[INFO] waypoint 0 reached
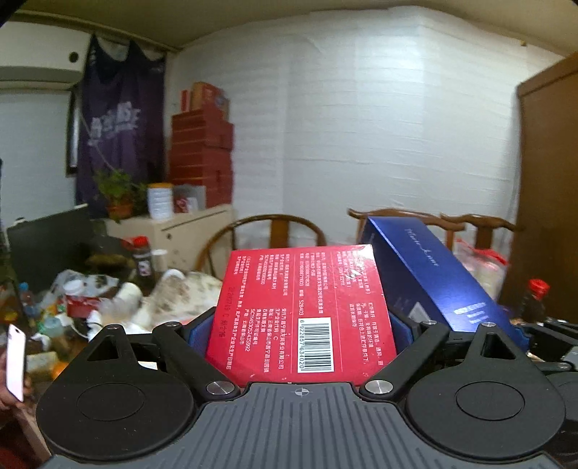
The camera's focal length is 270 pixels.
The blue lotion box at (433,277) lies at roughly one hundred eighty-five millimetres from the camera.
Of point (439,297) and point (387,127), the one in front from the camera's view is point (439,297).
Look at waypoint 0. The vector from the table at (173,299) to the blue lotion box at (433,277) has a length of six hundred thirty millimetres.
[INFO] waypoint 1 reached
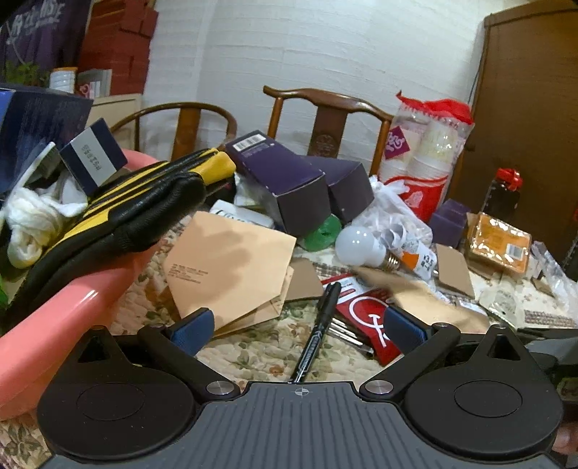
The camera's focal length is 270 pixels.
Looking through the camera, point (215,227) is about two hundred thirty-seven millimetres away.
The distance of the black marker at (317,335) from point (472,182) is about one thousand three hundred thirty-six millimetres.
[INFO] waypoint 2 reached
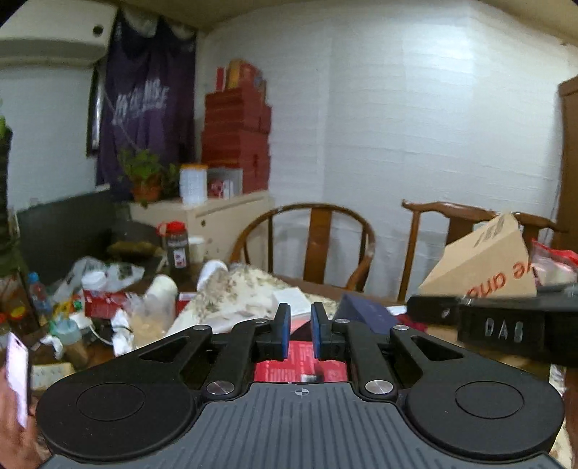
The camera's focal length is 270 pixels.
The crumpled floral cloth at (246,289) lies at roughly six hundred forty-two millimetres from the camera.
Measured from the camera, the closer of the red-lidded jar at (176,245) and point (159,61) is the red-lidded jar at (176,245).
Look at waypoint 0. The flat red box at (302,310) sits one hundred twenty-three millimetres from the camera.
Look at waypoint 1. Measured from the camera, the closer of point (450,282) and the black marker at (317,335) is the black marker at (317,335).
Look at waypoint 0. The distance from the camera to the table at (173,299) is six hundred thirty-two millimetres.
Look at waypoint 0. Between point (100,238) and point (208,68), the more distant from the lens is point (208,68).
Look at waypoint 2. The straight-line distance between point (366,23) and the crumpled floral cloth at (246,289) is one thousand four hundred ninety-nine millimetres.
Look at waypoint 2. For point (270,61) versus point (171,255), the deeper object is point (270,61).
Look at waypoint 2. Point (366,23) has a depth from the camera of one thousand ninety-four millimetres.
